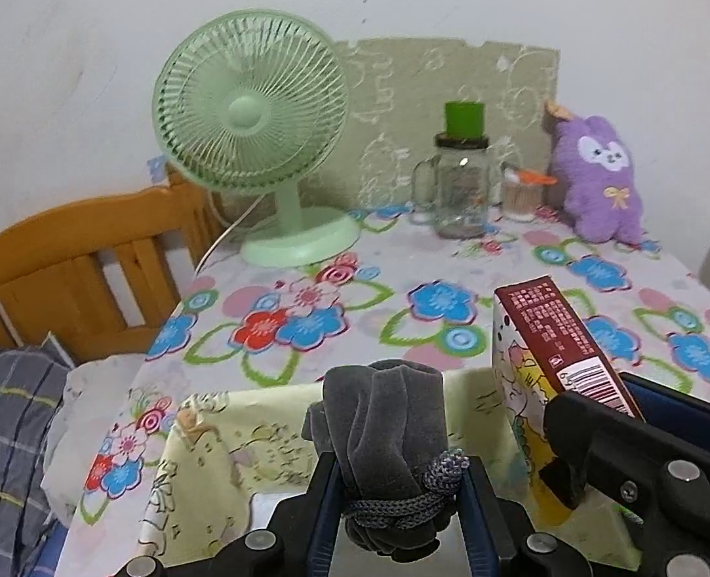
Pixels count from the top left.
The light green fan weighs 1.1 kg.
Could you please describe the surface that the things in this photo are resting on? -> They are on a table covered with a white cloth printed with colourful flowers.
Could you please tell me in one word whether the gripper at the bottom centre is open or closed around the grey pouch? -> Closed
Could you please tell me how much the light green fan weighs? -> 1.1 kg
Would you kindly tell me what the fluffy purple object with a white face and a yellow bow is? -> A plush toy
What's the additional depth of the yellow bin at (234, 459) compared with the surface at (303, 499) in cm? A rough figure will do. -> 12 cm
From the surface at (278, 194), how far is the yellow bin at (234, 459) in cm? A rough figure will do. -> 39 cm
